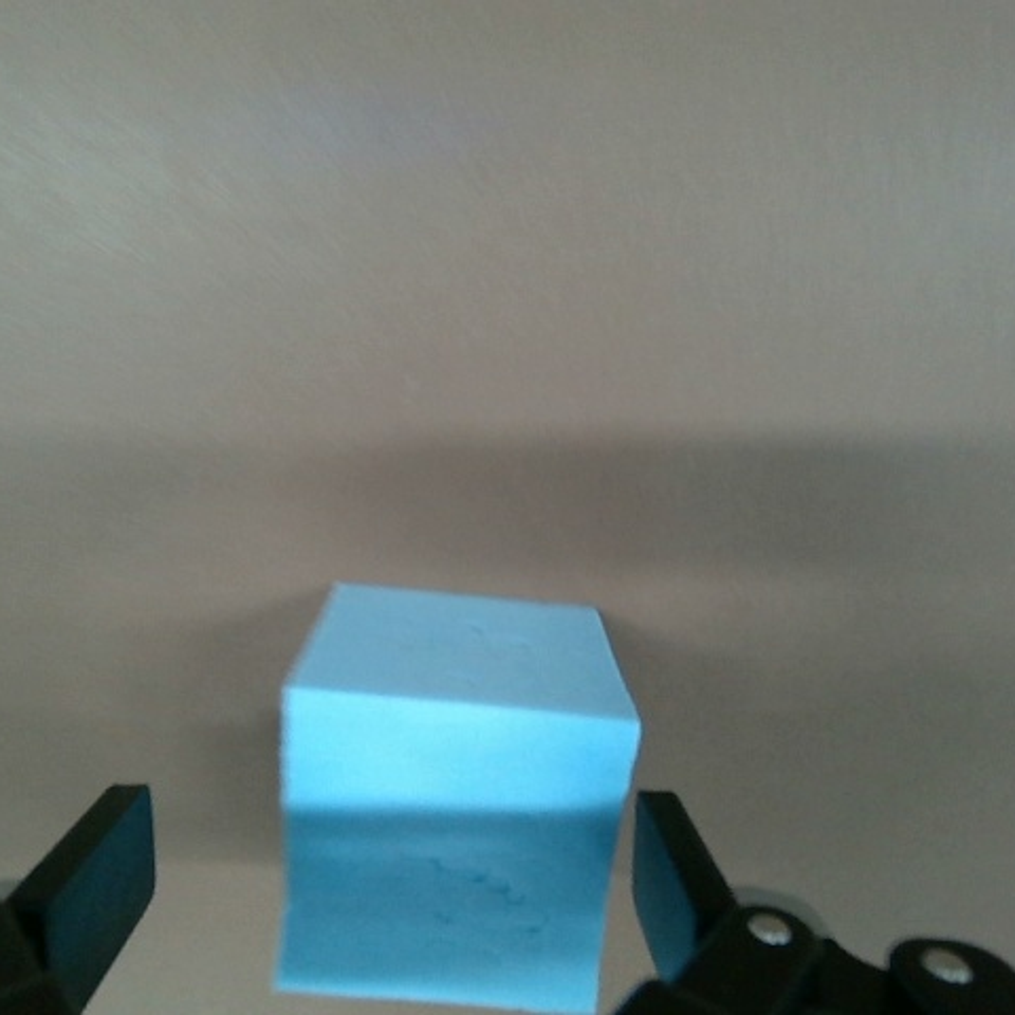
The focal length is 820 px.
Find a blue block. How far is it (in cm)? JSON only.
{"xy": [462, 728], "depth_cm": 13.4}
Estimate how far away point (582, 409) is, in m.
0.179
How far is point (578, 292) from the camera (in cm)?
17.5
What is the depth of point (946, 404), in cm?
17.8
